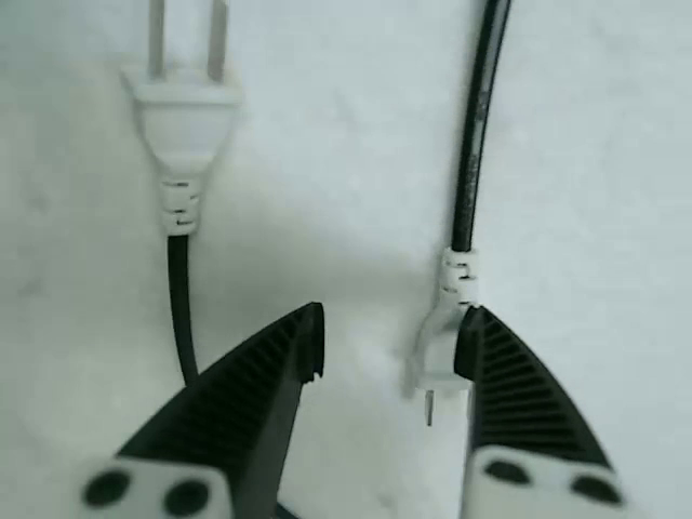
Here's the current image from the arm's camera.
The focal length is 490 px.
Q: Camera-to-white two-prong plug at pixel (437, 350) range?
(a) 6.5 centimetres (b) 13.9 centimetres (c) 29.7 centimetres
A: b
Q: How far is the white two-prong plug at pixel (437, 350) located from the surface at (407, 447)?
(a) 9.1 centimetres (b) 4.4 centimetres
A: b
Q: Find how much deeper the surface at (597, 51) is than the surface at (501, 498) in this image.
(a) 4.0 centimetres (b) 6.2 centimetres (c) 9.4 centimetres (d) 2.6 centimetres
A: a
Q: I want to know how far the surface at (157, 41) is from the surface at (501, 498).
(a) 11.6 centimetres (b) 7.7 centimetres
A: a
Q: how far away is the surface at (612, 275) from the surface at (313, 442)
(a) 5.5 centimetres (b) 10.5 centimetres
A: b
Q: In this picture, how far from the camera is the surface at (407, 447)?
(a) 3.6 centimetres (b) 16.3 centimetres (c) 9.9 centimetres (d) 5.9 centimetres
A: b
